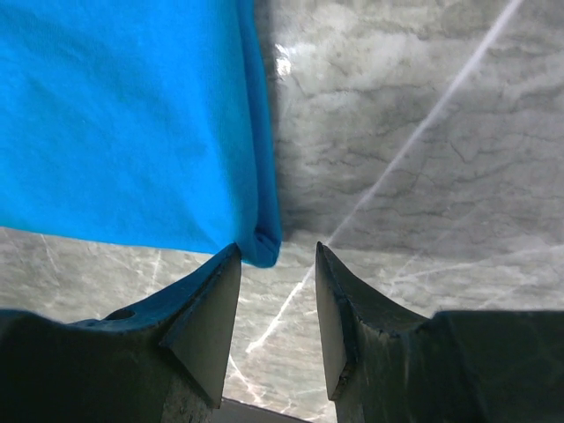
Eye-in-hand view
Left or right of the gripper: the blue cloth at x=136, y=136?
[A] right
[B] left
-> B
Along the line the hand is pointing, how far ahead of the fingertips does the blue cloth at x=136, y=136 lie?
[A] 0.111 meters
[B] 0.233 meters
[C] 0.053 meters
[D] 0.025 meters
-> D
